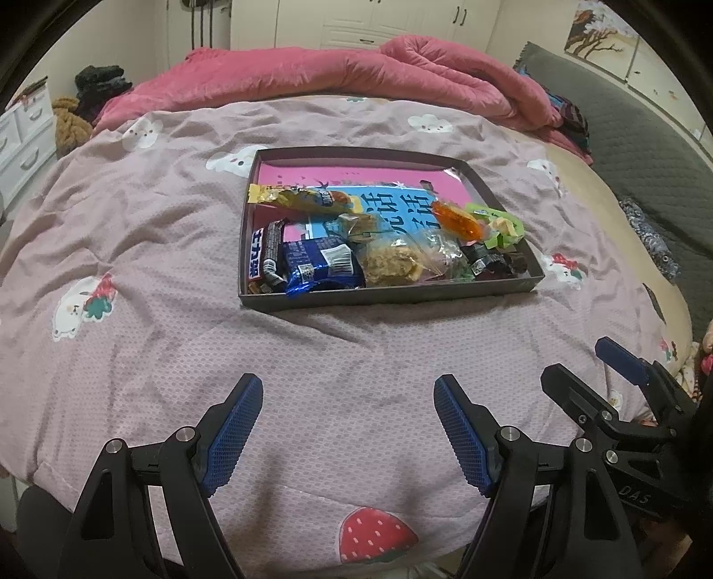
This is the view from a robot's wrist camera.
Q: What's the minimum gripper opening that fits around the blue packet, in cm?
A: 5.3cm.
Q: What is the depth value of the blue packet, in cm?
A: 20.1cm.
